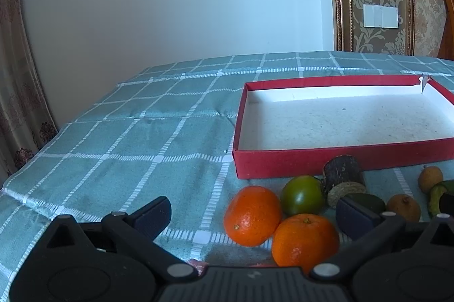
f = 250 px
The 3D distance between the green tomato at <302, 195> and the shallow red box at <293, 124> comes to 0.150 metres.
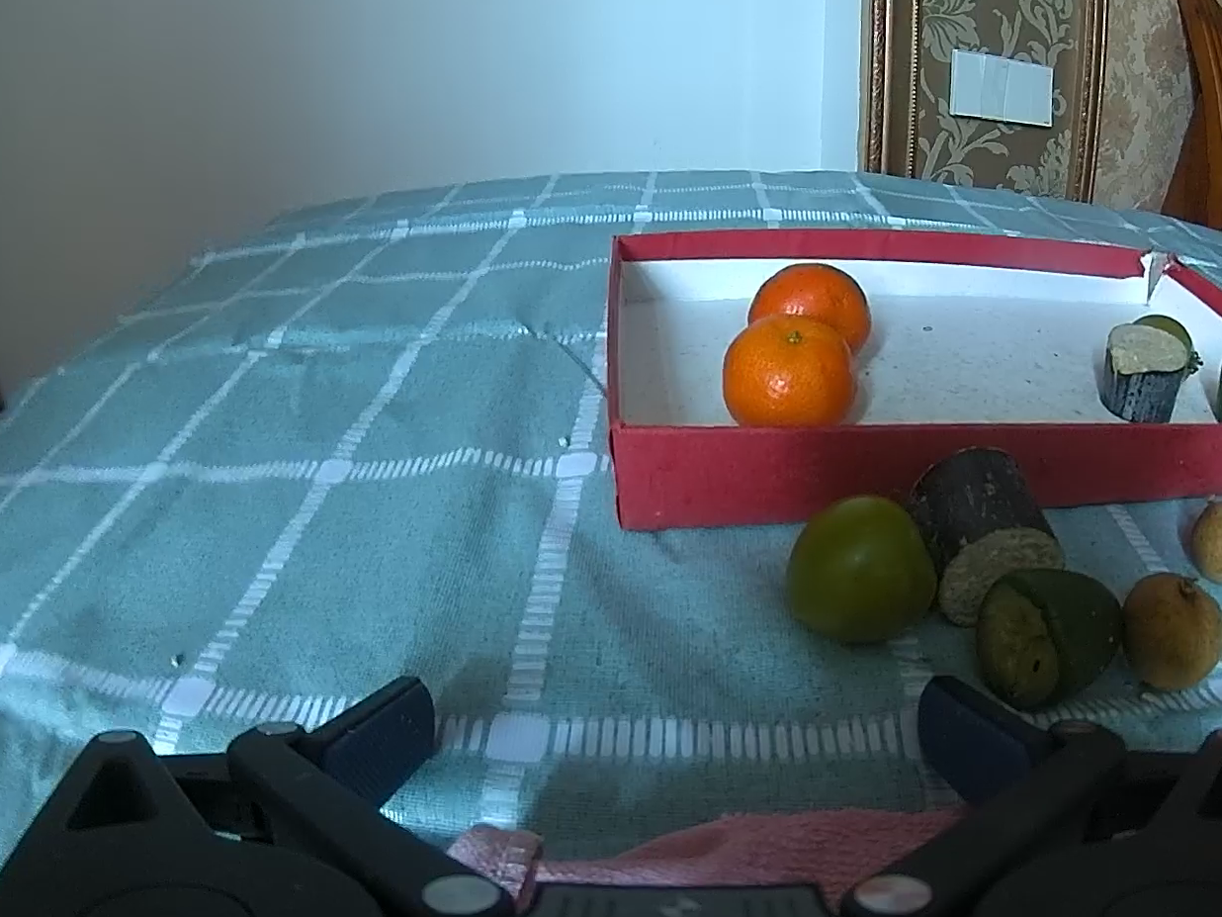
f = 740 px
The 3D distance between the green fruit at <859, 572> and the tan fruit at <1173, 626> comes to 0.077 metres.
